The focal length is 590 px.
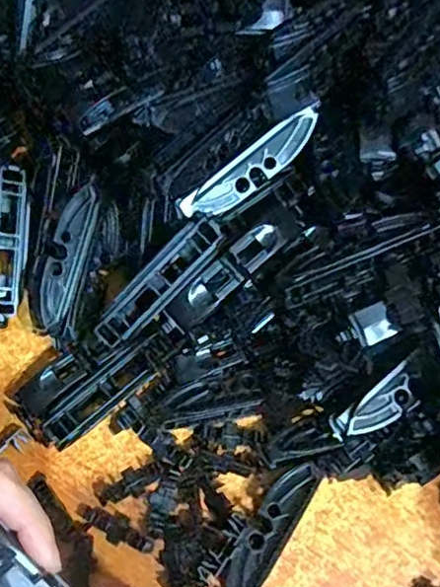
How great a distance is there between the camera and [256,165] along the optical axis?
29.2 cm

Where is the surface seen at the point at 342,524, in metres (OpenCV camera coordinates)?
(0.058, 0.112, 0.280)

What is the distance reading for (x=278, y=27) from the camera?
314mm

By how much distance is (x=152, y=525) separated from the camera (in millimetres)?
267

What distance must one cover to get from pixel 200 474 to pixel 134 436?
38 mm

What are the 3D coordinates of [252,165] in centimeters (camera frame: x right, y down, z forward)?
(1.3, -5.8, 29.1)

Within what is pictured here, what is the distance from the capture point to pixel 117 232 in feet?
1.001

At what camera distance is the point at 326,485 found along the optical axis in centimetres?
28.6

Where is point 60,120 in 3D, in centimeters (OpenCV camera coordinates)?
(-8.2, -8.5, 30.3)

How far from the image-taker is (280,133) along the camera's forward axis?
0.291 meters

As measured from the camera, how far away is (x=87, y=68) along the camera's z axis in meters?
0.306

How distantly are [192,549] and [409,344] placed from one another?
0.135m

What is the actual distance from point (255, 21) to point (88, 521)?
25.8 cm

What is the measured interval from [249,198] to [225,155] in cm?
2.3

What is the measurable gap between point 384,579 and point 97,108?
0.268 metres

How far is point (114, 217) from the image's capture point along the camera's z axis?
0.995ft

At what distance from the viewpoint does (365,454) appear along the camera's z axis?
10.78 inches
